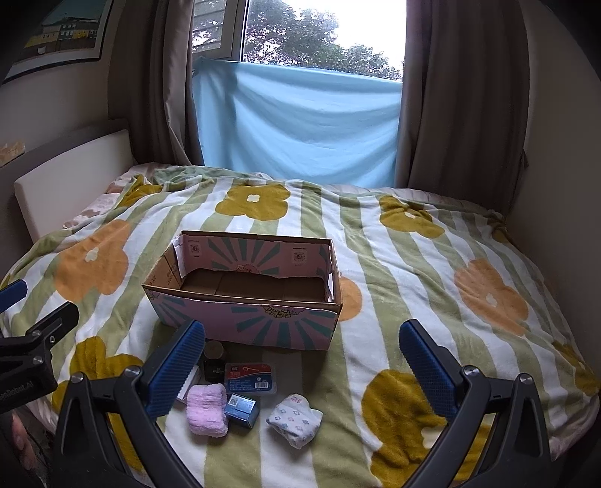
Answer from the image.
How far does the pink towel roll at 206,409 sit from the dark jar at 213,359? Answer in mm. 89
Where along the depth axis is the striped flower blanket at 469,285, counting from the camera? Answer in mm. 472
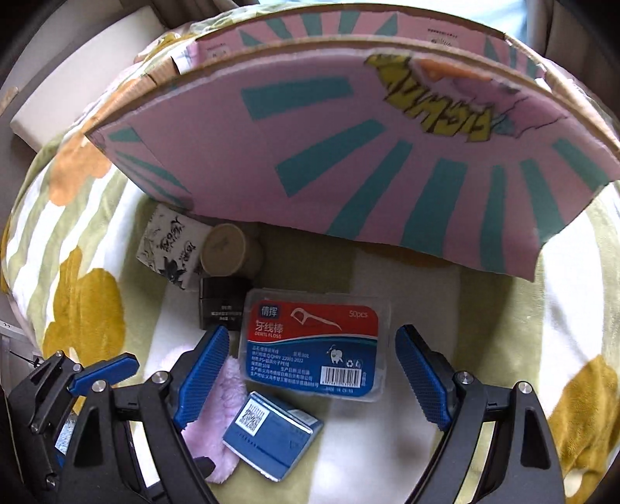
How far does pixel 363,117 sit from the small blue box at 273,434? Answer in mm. 132
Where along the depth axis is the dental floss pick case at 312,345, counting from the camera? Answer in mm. 109
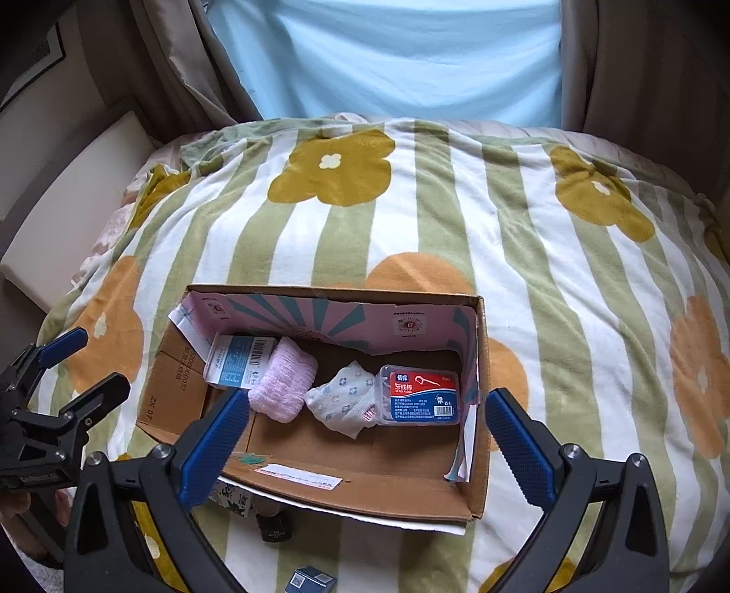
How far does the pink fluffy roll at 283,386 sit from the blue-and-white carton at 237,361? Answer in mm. 80
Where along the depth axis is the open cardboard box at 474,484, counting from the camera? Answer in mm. 146
